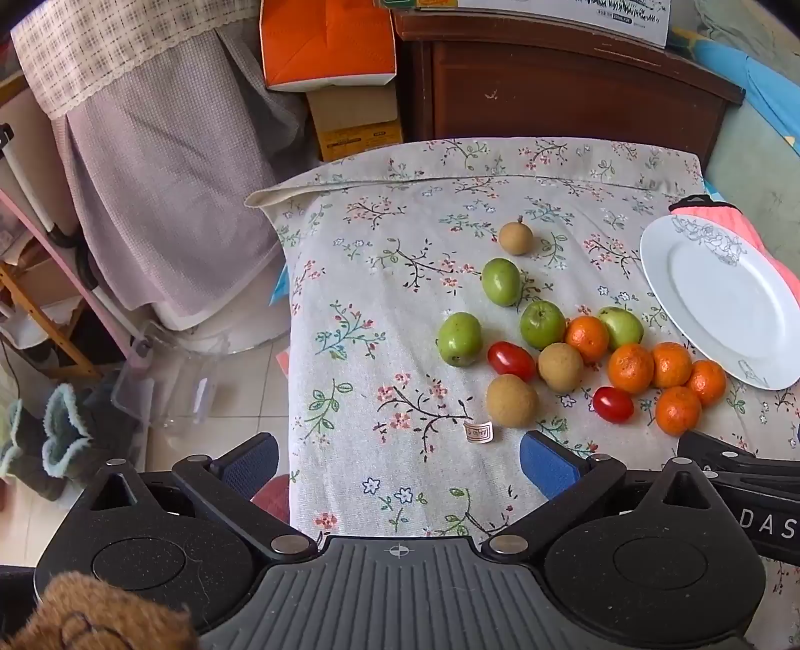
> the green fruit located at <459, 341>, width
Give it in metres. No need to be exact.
0.03 metres
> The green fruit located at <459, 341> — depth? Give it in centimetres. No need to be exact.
21 centimetres
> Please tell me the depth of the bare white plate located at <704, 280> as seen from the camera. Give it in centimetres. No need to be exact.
25 centimetres
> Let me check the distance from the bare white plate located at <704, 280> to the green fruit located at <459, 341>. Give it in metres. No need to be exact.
0.25 metres
